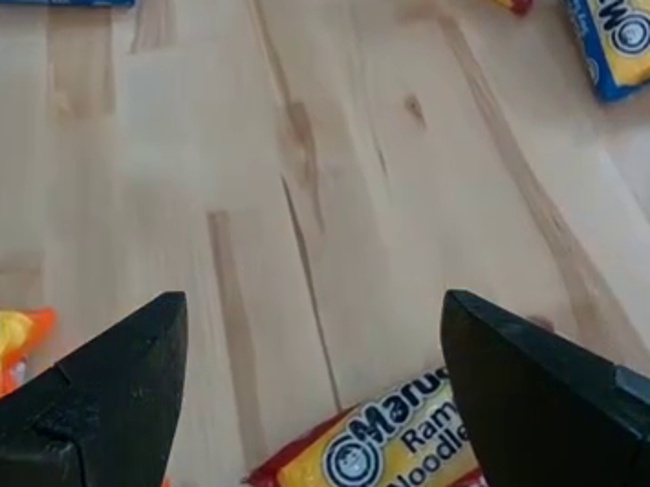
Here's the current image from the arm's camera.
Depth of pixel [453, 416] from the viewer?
It's about 23.1 centimeters away.
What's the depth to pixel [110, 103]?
I'd estimate 34.9 centimeters.
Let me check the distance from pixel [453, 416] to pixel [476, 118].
18.1 centimeters or so.
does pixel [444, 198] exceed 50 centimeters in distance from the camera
Nope.
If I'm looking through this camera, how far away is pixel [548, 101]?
About 35.0 centimeters.
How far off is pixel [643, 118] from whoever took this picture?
Roughly 34.6 centimeters from the viewpoint.
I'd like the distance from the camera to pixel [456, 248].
Roughly 30.6 centimeters from the viewpoint.
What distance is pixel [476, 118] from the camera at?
Roughly 34.4 centimeters from the viewpoint.
